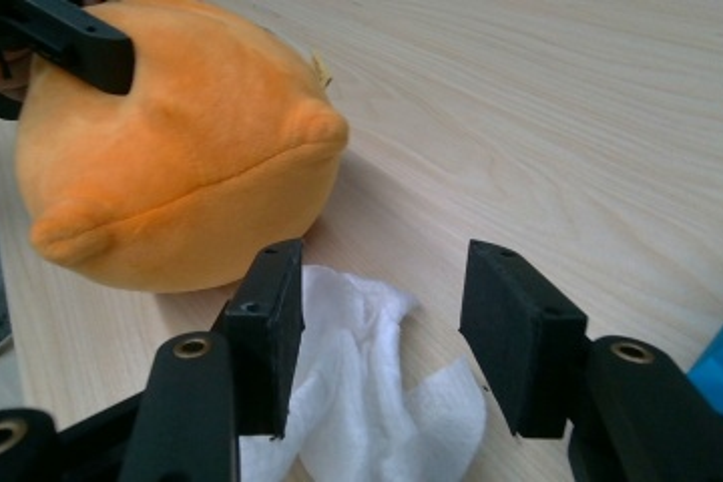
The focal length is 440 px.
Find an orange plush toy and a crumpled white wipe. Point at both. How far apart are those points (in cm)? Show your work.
Orange plush toy: pixel (177, 151), depth ≈ 14.1 cm
Crumpled white wipe: pixel (358, 402), depth ≈ 14.6 cm
Gap across the image ≈ 10.2 cm
Depth gap = 14.6 - 14.1 = 0.5 cm
Distance = √(gap across the image² + depth gap²) = √(10.2² + 0.5²) = 10.2 cm
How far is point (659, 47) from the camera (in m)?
0.267
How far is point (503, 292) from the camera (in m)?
0.080
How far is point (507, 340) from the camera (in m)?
0.078
